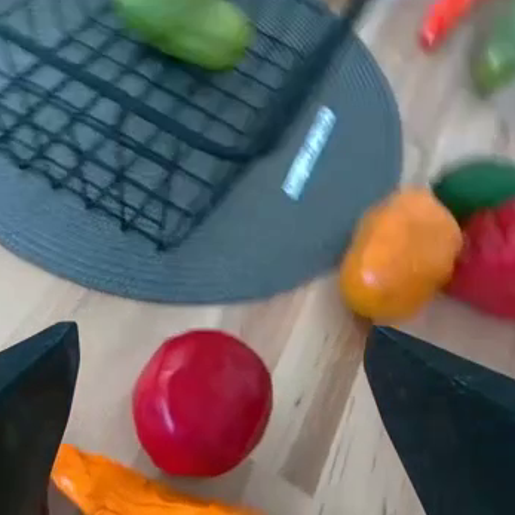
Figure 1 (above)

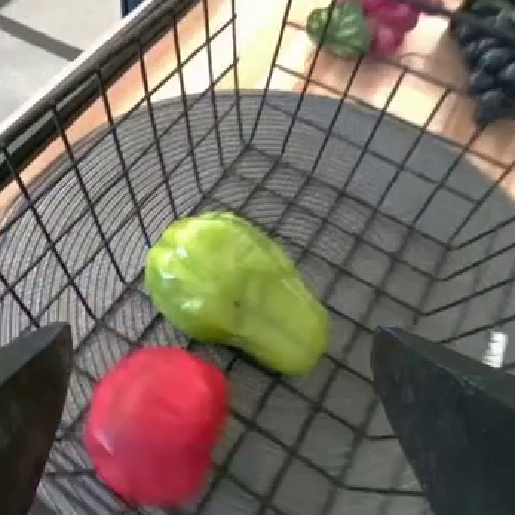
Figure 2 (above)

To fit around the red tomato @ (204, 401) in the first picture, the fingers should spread 6.0 cm.
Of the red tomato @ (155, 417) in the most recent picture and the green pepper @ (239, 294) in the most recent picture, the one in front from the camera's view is the red tomato.
